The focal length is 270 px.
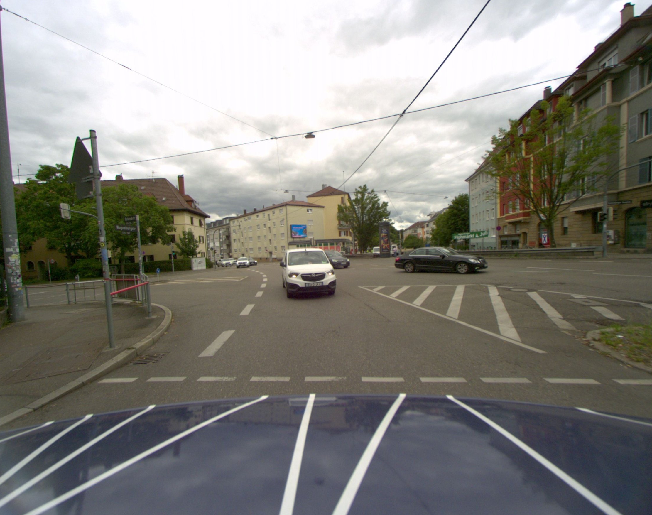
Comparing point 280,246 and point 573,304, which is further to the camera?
point 280,246

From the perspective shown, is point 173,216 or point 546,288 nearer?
point 546,288

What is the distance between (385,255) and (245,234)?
49.4 meters

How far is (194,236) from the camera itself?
42578 millimetres

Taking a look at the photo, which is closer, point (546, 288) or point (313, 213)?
point (546, 288)

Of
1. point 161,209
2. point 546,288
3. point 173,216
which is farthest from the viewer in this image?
point 173,216

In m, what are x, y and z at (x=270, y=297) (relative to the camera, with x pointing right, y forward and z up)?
(-2.24, 10.60, -1.62)

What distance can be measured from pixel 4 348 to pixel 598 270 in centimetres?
2107

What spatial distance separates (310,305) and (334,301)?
3.05ft

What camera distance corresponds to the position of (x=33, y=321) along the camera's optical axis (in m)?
8.19

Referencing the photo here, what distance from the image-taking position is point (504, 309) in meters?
7.20

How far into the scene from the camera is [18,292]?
7.32 m

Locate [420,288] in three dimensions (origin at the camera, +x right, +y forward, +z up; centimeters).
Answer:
(385, 1120, -127)

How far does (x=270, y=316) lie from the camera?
7.48 meters

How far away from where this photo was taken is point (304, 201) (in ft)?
219

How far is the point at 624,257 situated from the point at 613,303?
16.2m

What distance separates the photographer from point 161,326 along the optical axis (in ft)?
21.2

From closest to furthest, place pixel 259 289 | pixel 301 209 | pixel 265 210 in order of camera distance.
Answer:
pixel 259 289 → pixel 301 209 → pixel 265 210

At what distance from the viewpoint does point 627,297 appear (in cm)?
799

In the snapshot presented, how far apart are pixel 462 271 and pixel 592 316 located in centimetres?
752

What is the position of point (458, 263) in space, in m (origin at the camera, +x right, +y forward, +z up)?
(6.69, 13.99, -0.29)

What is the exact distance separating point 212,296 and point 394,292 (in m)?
7.98

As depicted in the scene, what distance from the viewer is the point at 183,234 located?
37285mm
